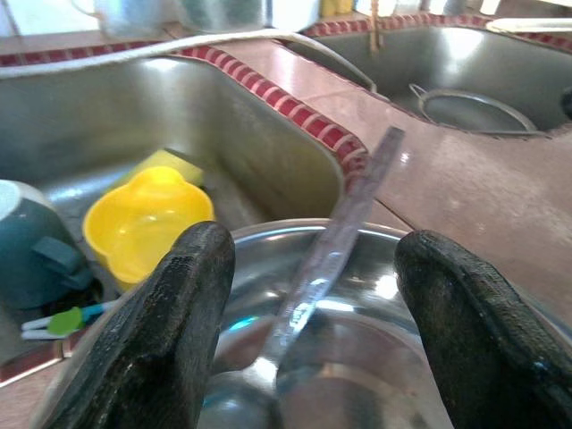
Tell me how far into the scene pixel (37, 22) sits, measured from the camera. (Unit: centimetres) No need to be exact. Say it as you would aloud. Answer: thirty-nine centimetres
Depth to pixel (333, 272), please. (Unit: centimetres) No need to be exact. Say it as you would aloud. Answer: thirteen centimetres
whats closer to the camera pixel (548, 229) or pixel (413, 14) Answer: pixel (548, 229)
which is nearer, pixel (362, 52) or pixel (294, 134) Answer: pixel (294, 134)
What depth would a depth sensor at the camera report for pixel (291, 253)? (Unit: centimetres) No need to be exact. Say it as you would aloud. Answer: fourteen centimetres
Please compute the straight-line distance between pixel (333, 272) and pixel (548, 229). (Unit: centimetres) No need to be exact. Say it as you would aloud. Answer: thirteen centimetres
